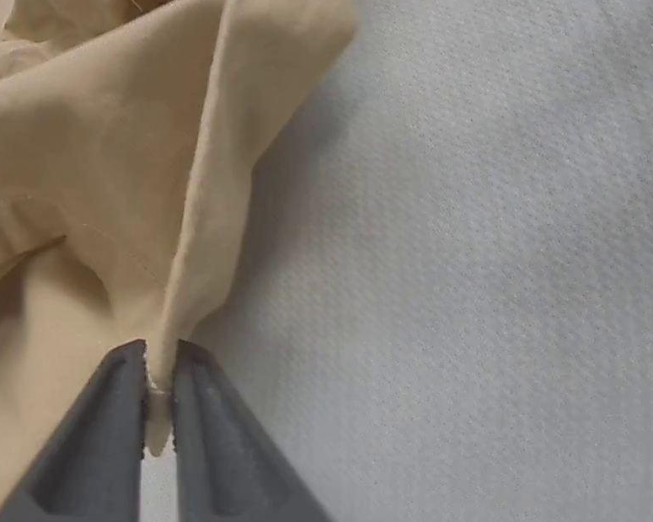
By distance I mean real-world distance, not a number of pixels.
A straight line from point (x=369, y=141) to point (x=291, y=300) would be 4 cm long.
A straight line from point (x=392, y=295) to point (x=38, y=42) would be 18 cm long.
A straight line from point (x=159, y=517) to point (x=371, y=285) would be 8 cm long.
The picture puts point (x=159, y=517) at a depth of 11 cm.
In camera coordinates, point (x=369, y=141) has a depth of 10 cm.
